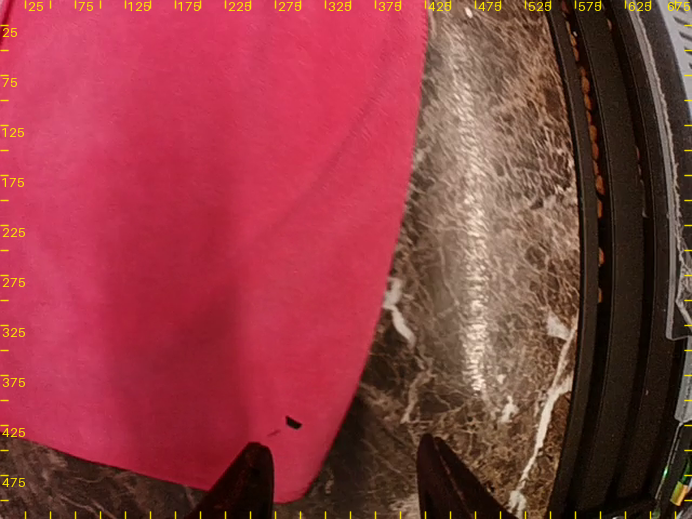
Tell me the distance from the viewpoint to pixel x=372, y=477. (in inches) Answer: Pixel x=372, y=477 sits 5.7 inches from the camera.
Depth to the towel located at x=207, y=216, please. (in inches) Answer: The estimated depth of the towel located at x=207, y=216 from the camera is 5.7 inches.
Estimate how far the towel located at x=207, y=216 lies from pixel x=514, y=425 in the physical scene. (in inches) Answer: As the crow flies, pixel x=514, y=425 to the towel located at x=207, y=216 is 6.3 inches.
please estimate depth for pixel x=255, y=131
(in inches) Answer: The depth of pixel x=255, y=131 is 5.5 inches.
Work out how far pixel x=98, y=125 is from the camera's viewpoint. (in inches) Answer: Pixel x=98, y=125 has a depth from the camera of 5.7 inches.
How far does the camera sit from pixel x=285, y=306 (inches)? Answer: Seen from the camera, pixel x=285, y=306 lies at a depth of 5.6 inches.
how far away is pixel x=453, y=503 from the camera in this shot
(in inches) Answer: Pixel x=453, y=503 has a depth from the camera of 2.4 inches.
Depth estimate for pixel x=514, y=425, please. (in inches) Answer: Measured from the camera, pixel x=514, y=425 is 5.5 inches away.
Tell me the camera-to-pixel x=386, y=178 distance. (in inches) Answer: Along the camera's viewing axis, pixel x=386, y=178 is 5.4 inches out.
